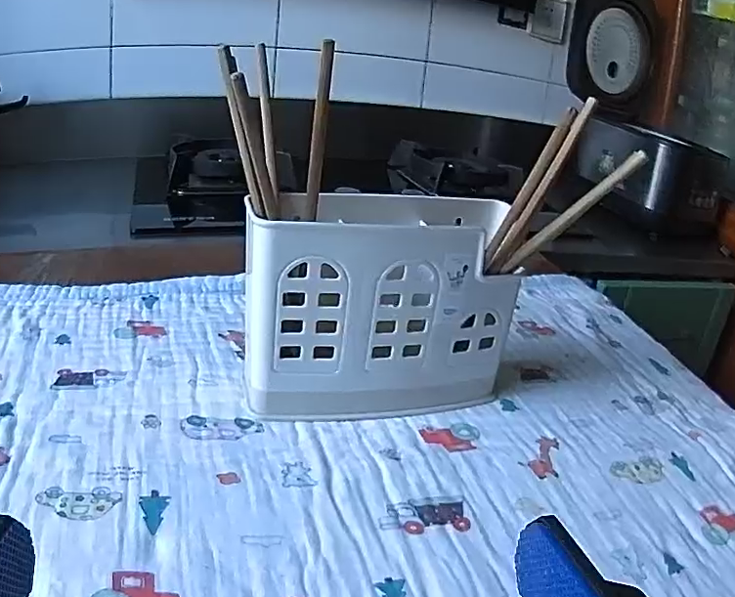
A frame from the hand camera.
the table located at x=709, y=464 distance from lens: 413 mm
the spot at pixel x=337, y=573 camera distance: 290 mm
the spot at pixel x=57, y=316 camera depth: 494 mm
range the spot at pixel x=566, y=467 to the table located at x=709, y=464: 139 mm
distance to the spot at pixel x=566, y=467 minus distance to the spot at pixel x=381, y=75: -841 mm
